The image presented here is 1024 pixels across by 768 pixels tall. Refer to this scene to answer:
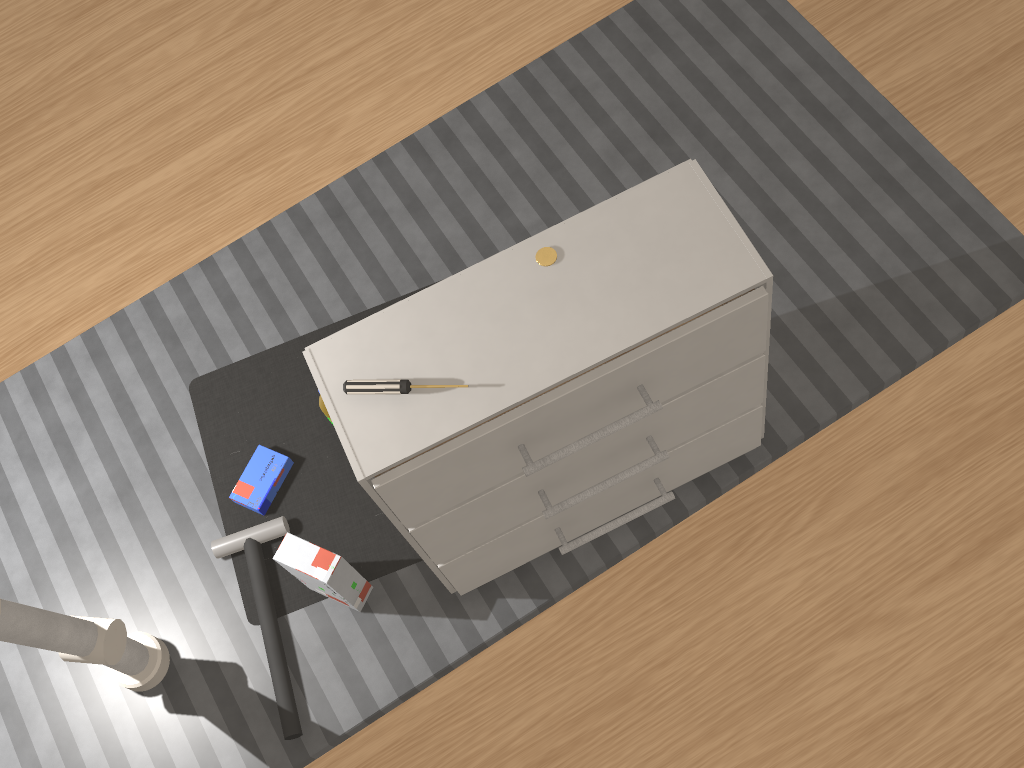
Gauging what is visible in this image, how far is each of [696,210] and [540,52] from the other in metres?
1.70

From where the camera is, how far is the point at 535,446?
1355 millimetres

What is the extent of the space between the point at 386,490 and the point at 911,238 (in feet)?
3.08

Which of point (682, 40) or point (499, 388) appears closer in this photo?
point (499, 388)

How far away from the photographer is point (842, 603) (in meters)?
2.26

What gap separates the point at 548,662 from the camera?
231.1 cm

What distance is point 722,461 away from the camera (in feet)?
5.48

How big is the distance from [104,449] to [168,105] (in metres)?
1.44

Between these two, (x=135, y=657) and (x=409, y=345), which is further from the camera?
(x=135, y=657)

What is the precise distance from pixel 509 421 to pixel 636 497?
42.2 cm

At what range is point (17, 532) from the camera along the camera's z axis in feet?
6.02

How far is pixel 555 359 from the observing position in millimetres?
1284

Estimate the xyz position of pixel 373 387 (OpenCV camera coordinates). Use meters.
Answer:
(-0.147, 0.004, 1.288)

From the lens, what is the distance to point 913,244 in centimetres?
178.3

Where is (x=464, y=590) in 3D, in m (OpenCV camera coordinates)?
(-0.065, 0.282, 1.656)

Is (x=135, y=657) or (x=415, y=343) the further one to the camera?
(x=135, y=657)

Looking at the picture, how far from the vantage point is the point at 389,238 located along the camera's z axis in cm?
194.1

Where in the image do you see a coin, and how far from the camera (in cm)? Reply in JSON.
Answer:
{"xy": [546, 256], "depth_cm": 133.5}
